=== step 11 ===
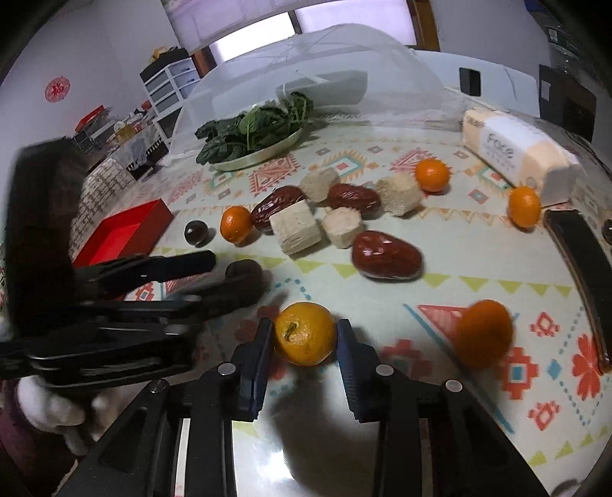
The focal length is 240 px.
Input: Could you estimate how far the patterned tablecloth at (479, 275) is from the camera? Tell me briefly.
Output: It's 0.128 metres away.
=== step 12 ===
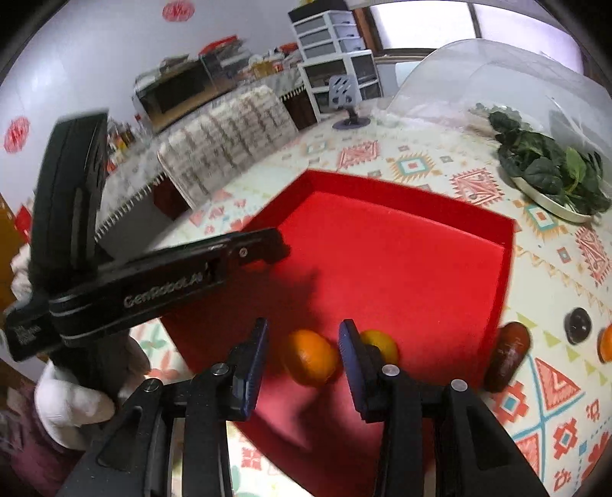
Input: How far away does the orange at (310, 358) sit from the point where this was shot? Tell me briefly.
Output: I'd estimate 0.125 metres.
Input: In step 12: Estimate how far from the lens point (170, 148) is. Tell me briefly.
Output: Its depth is about 0.464 metres.
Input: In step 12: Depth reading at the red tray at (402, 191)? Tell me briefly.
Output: Roughly 0.198 metres.
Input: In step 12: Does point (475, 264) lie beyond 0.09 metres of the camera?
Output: yes
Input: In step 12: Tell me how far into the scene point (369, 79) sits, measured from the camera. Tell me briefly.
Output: About 1.025 metres.
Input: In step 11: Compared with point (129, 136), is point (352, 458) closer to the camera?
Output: yes
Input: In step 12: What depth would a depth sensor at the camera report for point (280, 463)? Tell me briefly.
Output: Around 0.094 metres.
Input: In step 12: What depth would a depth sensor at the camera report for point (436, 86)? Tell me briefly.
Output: I'd say 0.281 metres.
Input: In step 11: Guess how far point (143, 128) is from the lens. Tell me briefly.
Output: Somewhere near 1.168 metres.
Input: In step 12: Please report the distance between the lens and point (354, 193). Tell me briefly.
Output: 0.242 metres, roughly.
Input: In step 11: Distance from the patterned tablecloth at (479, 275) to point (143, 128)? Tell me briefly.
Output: Straight line: 1.887 metres.
